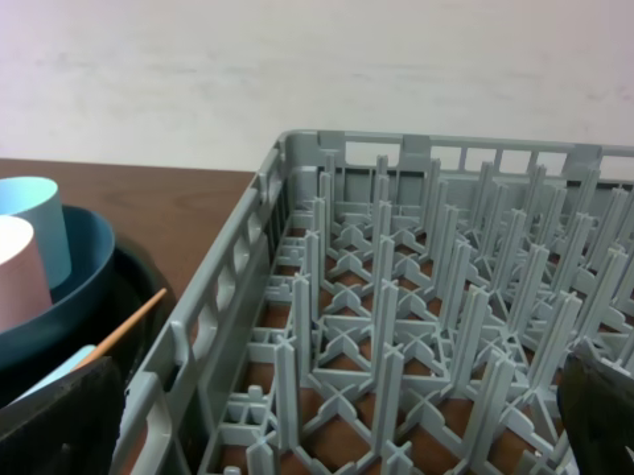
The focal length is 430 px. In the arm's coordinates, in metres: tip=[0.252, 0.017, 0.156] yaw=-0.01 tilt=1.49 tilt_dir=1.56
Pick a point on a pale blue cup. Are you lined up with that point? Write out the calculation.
Pale blue cup: pixel (23, 197)
Spot straight below the gripper: below the picture
Gap right in the picture ≈ -0.271 m
Gap up in the picture ≈ 0.262 m
Picture right, in the arm's axes = (cos(yaw), sin(yaw)) = (cos(-0.01), sin(-0.01)) = (1.000, -0.010)
Picture up, in the arm's axes = (-sin(yaw), cos(yaw)) = (0.010, 1.000)
Move = gap right × picture right + gap up × picture up = -0.271 × (1.000, -0.010) + 0.262 × (0.010, 1.000) = (-0.268, 0.265) m
Goal = tip + move = (0.252, 0.017) + (-0.268, 0.265) = (-0.016, 0.282) m
Distance to move = √((-0.268)² + 0.265²) = 0.377 m
Lined up (within 0.02 m)? 0.377 ≥ 0.02, so no
